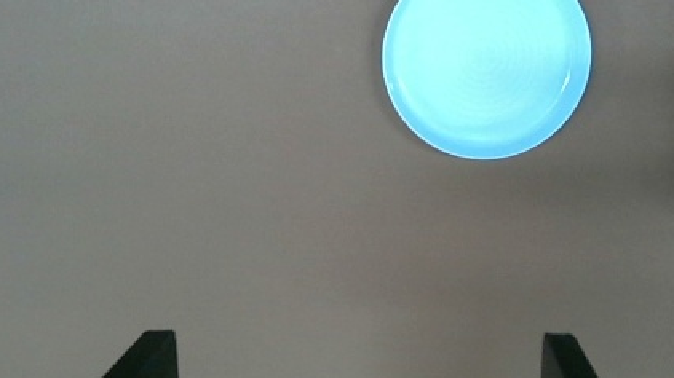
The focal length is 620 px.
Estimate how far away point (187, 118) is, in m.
0.586
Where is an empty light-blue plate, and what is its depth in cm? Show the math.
Location: (487, 55)
Opposite edges: (382, 55), (591, 55)
Apparent span = 591 - 382 = 209 px
Physical span ≈ 18.7 cm
Depth = focal length · physical span / apparent span = 620 · 18.7 / 209 = 55.5 cm
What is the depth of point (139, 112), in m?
0.585
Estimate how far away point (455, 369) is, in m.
0.634
